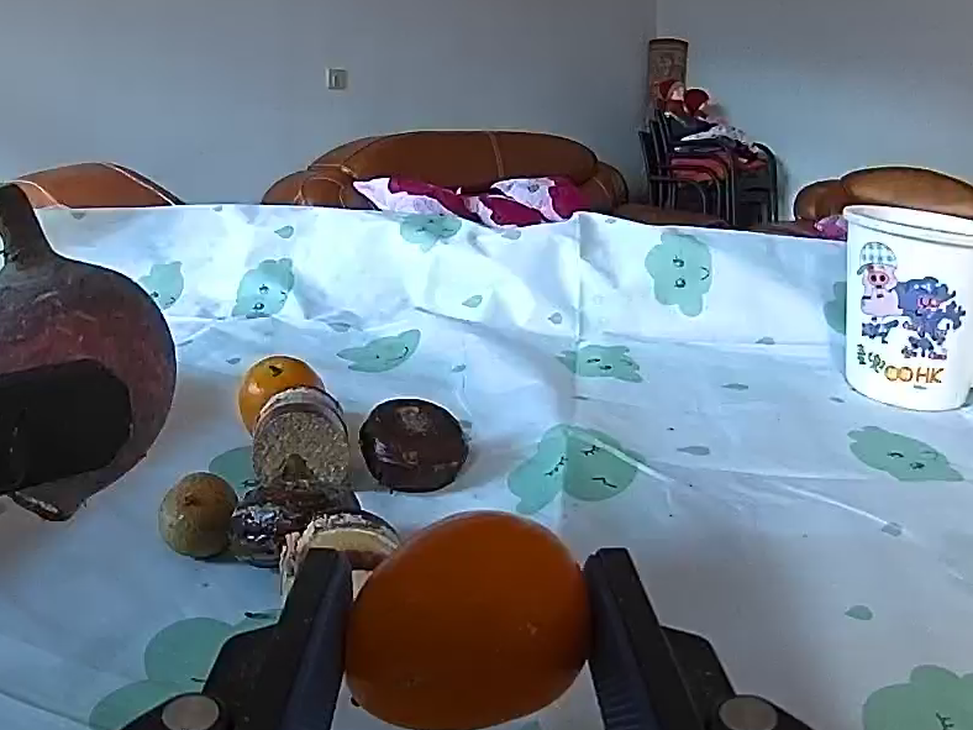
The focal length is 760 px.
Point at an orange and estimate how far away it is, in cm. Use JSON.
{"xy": [468, 630], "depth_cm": 10.3}
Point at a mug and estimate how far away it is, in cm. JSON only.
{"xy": [921, 273], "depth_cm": 32.3}
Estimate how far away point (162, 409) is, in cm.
13.7
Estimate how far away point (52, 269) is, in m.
0.126
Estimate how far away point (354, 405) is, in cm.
34.9
